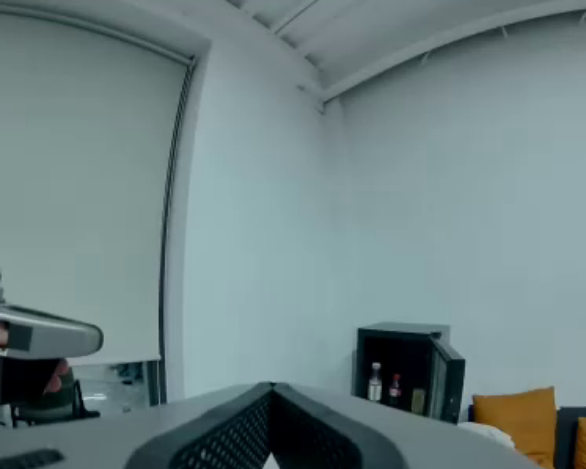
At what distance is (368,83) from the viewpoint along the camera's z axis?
165.2 cm

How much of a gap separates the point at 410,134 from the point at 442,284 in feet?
3.027

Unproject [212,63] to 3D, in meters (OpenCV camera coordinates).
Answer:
(-0.404, -0.922, 1.110)

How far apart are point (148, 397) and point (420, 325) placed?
4.611 feet

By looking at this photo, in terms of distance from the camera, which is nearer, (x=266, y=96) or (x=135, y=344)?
(x=135, y=344)

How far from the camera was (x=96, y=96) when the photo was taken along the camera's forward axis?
834 millimetres

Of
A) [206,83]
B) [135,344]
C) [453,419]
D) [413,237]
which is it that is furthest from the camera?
[413,237]

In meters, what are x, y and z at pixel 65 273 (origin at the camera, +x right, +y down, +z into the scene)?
(-0.873, 0.119, 0.678)

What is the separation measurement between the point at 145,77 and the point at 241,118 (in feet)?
1.827

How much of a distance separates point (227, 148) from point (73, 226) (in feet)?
2.474

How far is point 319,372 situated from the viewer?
1.321 metres

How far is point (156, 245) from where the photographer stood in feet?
3.171

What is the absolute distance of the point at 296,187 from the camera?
1420 millimetres

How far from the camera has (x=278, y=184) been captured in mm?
1313

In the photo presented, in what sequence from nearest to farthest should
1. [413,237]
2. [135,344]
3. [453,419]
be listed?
[453,419] → [135,344] → [413,237]

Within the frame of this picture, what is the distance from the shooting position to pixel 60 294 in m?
0.651

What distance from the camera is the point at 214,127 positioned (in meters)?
1.060

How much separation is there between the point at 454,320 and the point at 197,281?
1.262 metres

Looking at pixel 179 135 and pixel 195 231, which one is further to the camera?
pixel 179 135

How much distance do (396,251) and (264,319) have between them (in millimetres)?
851

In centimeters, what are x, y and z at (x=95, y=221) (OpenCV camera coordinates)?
(-80.2, -7.8, 79.6)

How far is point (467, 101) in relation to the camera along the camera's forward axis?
1.162 m

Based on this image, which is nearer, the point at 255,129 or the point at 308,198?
the point at 255,129
